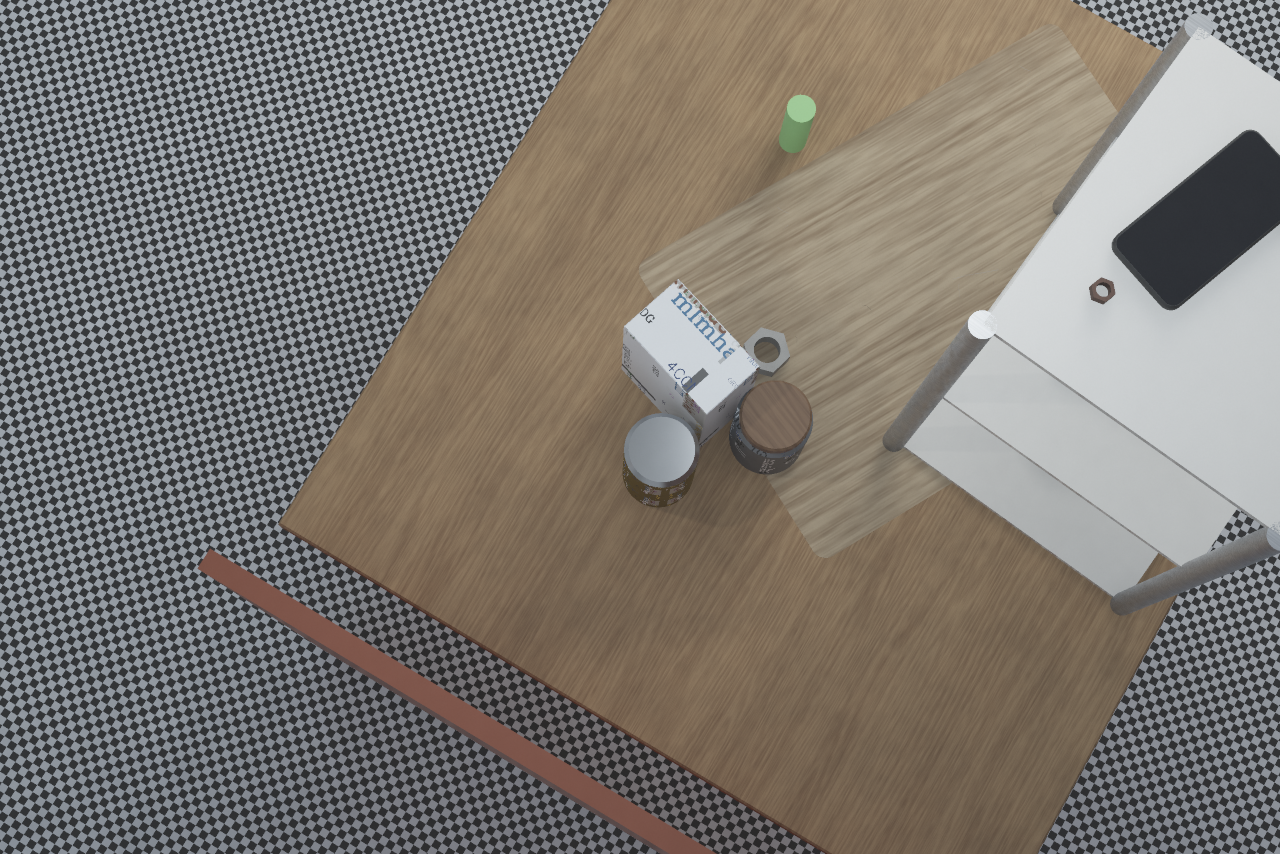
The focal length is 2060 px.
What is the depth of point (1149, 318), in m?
1.483
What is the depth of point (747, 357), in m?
1.762
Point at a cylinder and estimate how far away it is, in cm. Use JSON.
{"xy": [797, 123], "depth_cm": 189.4}
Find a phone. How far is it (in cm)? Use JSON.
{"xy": [1204, 221], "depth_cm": 148.9}
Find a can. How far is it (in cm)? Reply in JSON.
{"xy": [660, 459], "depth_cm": 179.2}
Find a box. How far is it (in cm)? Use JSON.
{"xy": [687, 361], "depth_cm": 176.0}
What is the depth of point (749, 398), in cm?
181.4
